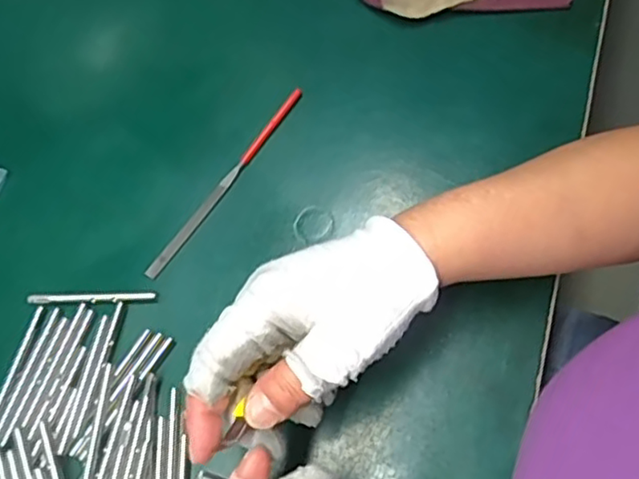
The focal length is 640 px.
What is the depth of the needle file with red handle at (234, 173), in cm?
42.7
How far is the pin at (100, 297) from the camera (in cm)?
39.4
